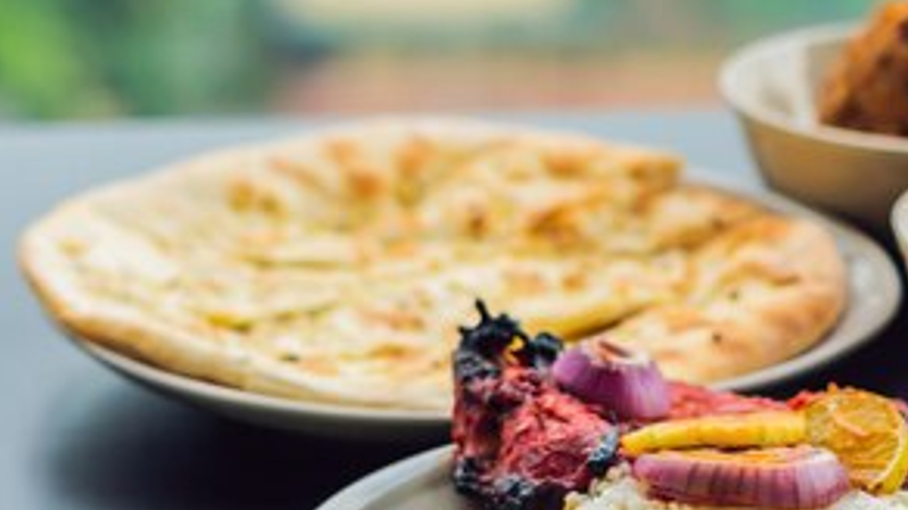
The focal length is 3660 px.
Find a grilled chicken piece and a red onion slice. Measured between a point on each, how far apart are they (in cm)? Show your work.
Grilled chicken piece: pixel (583, 443), depth ~ 90.1 cm
Red onion slice: pixel (744, 477), depth ~ 85.5 cm
Offset across the image ~ 4.3 cm
Depth offset = 90.1 - 85.5 = 4.6 cm
Distance = sqrt(offset across the image**2 + depth offset**2) = sqrt(4.3**2 + 4.6**2) = 6.3 cm
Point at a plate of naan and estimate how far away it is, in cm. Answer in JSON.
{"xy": [430, 244], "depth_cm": 116.0}
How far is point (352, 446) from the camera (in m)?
1.008
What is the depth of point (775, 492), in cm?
85.4
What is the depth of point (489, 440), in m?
0.921
